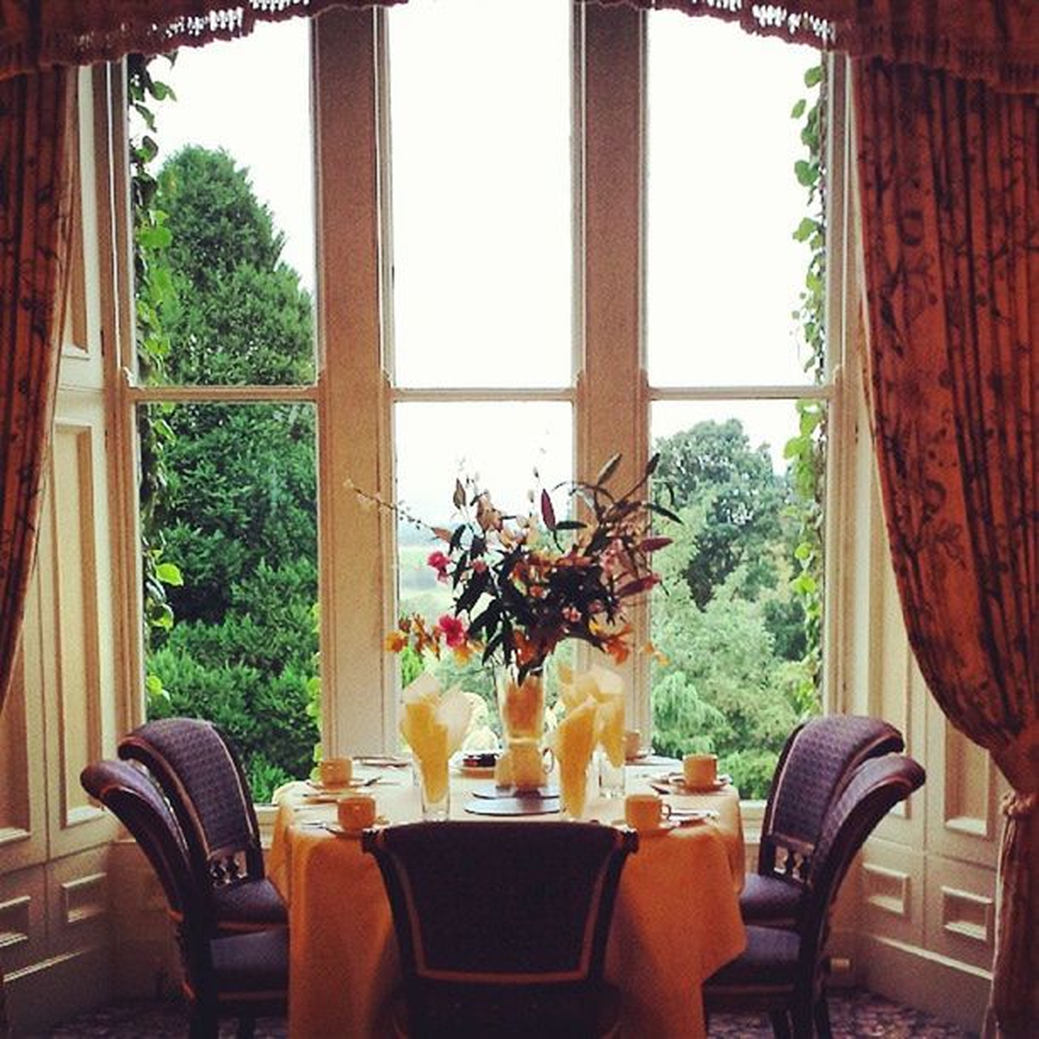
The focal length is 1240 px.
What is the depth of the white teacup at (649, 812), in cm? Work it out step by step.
Edges: (624, 812), (669, 812)
Real size ~ 9.4 cm
Size in the image = 669 - 624 = 45 px
Depth = focal length * real size / size in the image = 1240 * 9.4 / 45 = 259.0 cm
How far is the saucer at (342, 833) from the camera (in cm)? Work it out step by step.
Edges: (325, 832), (389, 823)
Real size ~ 13.5 cm
Size in the image = sqrt((389 - 325)**2 + (832 - 823)**2) = 65 px
Depth = focal length * real size / size in the image = 1240 * 13.5 / 65 = 257.5 cm
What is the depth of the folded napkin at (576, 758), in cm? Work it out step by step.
Edges: (586, 699), (573, 818)
Real size ~ 26.2 cm
Size in the image = sqrt((586 - 573)**2 + (818 - 699)**2) = 120 px
Depth = focal length * real size / size in the image = 1240 * 26.2 / 120 = 270.7 cm
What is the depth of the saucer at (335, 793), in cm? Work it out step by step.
Edges: (308, 790), (371, 786)
Real size ~ 15.6 cm
Size in the image = sqrt((371 - 308)**2 + (790 - 786)**2) = 63 px
Depth = focal length * real size / size in the image = 1240 * 15.6 / 63 = 307.0 cm
